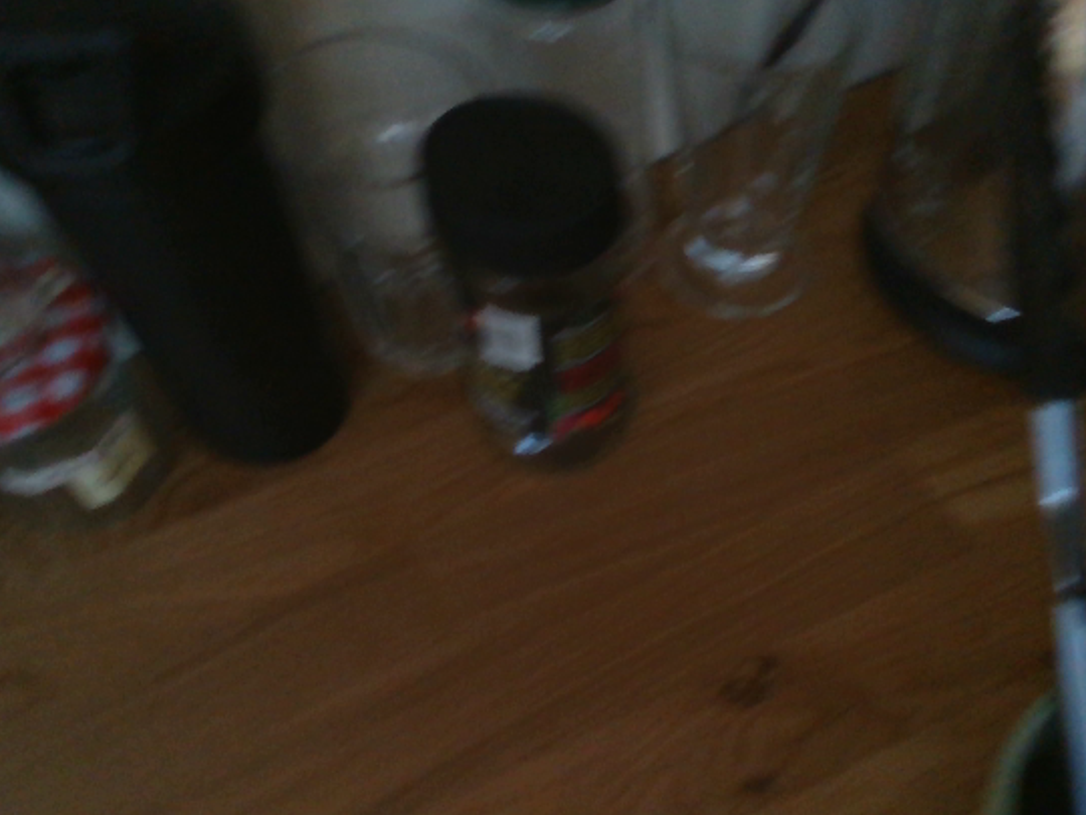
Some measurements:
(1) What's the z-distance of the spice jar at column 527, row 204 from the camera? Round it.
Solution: 14 inches
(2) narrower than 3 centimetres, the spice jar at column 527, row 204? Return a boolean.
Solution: false
